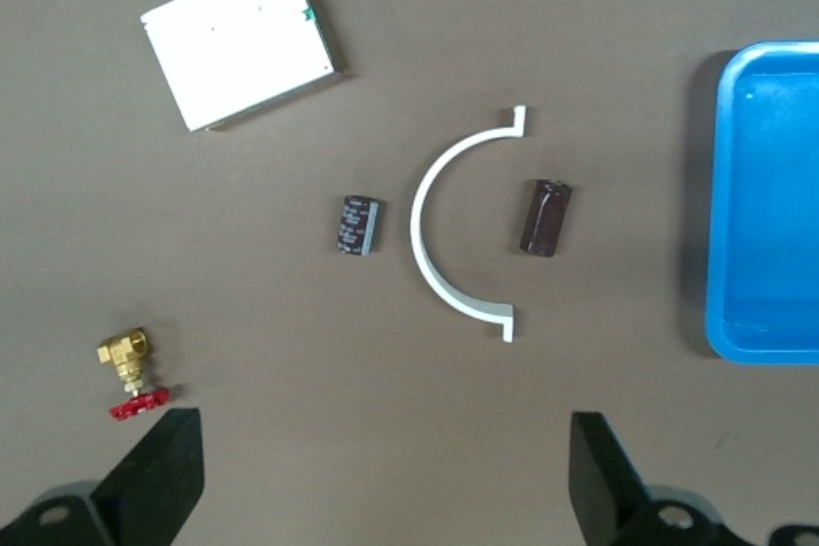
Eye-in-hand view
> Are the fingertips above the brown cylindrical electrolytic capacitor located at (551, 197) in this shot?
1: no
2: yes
1
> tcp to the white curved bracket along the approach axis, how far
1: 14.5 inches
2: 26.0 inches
1
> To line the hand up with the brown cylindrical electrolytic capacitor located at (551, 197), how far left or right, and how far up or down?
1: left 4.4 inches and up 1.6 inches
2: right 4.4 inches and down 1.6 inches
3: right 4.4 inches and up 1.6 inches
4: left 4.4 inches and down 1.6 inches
3
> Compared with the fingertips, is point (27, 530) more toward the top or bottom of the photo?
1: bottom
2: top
1
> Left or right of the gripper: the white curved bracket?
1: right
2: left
1
